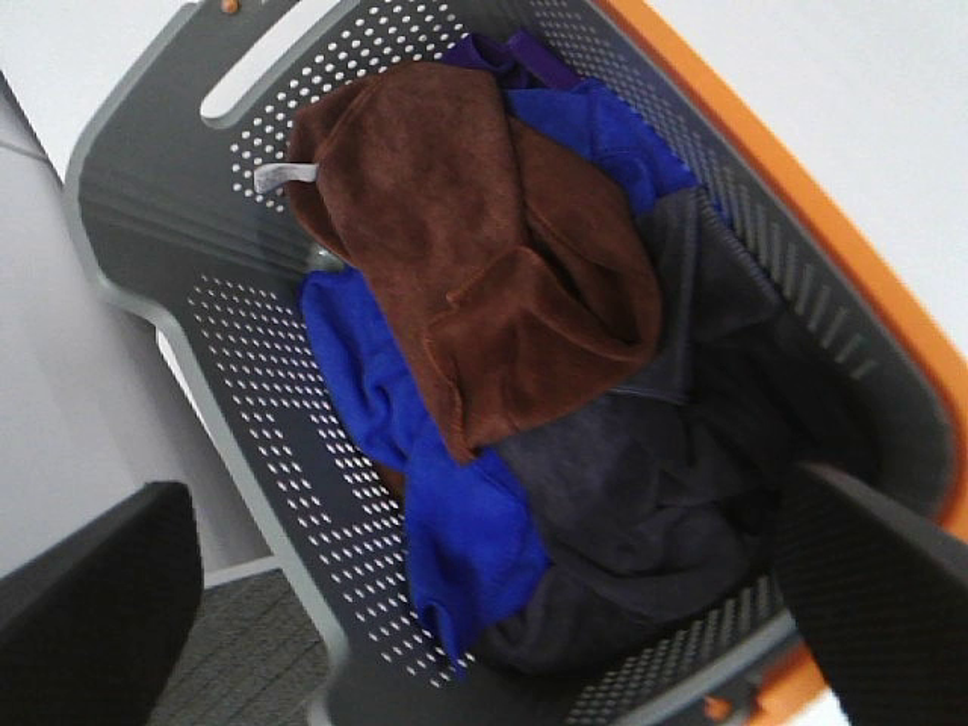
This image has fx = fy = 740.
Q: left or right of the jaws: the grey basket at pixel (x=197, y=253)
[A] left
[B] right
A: A
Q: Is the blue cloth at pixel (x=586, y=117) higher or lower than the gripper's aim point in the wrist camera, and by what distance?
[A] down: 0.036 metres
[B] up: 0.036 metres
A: B
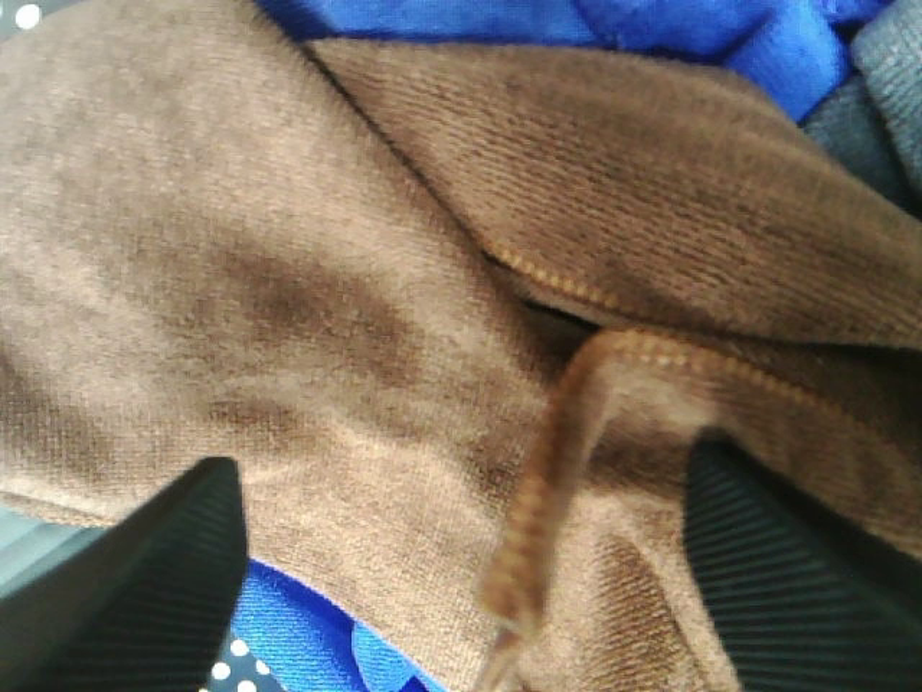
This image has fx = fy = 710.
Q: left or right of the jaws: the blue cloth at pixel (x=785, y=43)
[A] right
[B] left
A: A
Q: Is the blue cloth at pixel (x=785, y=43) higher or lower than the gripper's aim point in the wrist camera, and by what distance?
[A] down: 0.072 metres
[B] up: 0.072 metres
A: B
